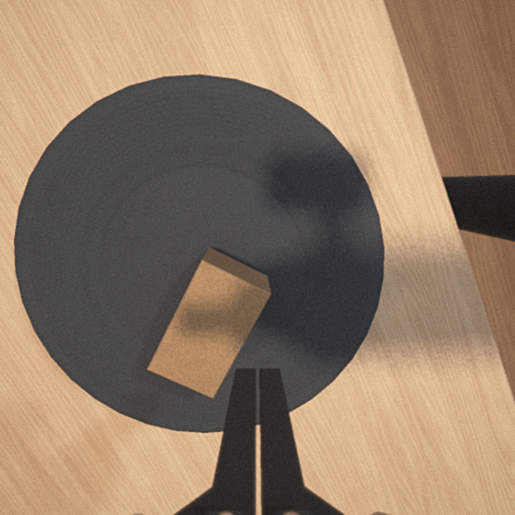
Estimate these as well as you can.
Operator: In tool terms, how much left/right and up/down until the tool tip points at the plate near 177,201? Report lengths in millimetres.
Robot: left: 49; up: 54
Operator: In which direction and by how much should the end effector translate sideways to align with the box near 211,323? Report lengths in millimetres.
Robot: left: 25
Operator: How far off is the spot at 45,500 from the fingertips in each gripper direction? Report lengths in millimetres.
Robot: left: 161; down: 169; forward: 111
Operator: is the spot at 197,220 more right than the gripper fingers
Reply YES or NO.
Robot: NO.
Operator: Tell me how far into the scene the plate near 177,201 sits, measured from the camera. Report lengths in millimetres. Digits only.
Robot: 205
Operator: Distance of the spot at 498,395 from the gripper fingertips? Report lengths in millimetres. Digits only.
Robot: 230
